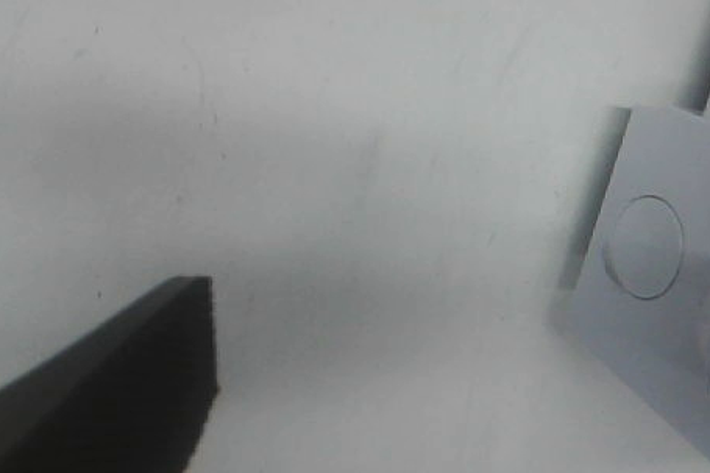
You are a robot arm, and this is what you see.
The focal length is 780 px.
Input: Which way must you shift to be aligned with the round button: left or right?
Output: right
Input: Where along the depth axis is the round button, counting from the camera, in meters? No need to be exact. Number only.
Output: 0.28
